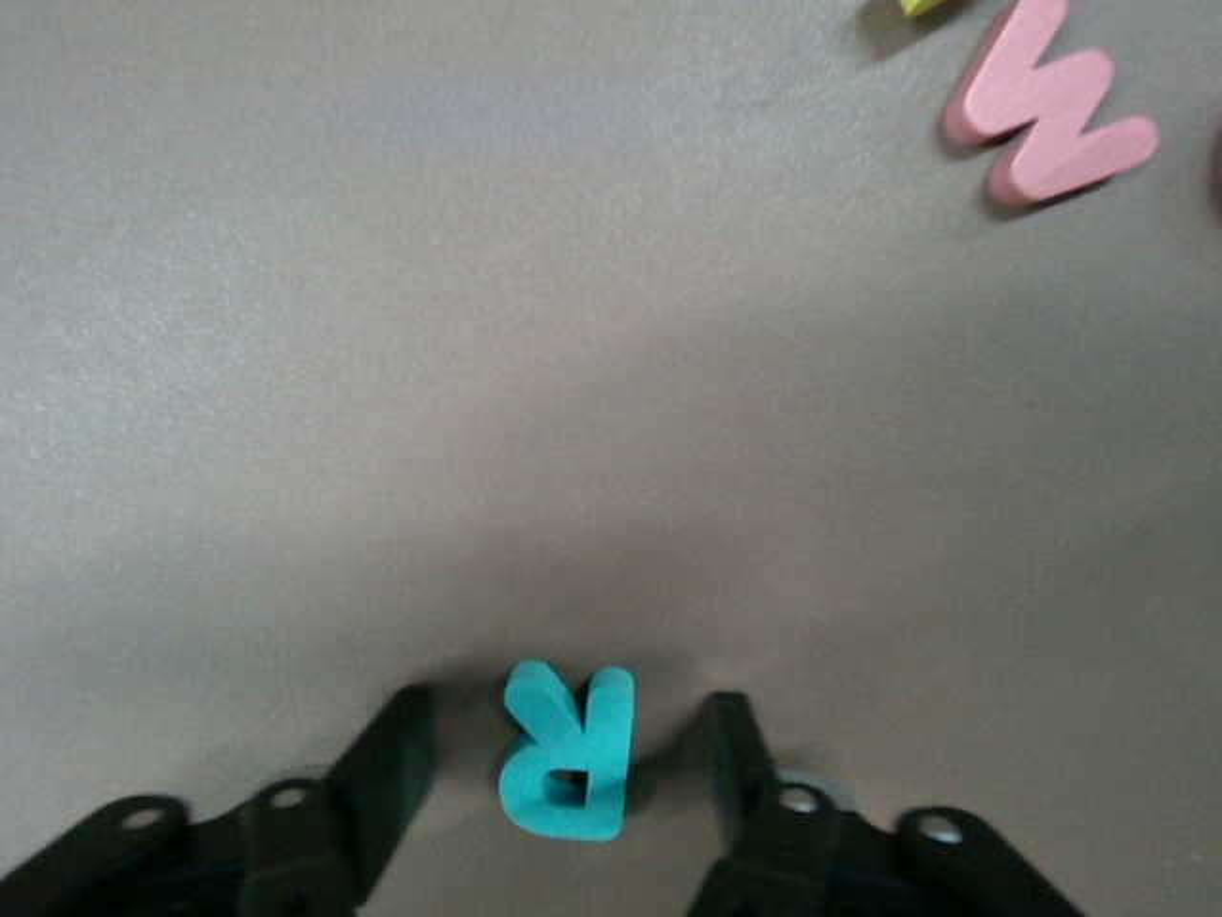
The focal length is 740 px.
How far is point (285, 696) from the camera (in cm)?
15.0
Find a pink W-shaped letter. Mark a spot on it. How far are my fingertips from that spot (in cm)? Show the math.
Where the fingertips would meet: pixel (570, 746), depth ≈ 16.4 cm
Pink W-shaped letter: pixel (1007, 94), depth ≈ 12.5 cm
Ahead = object depth − fingertip depth = 12.5 − 16.4 = -3.9 cm
Right of the fingertips ≈ 7.7 cm
Down from the fingertips ≈ -12.6 cm
Distance = √(ahead² + right² + down²) = √((-3.9)² + 7.7² + (-12.6)²) = 15.3 cm
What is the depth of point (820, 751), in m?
0.152
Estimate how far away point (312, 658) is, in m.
0.148
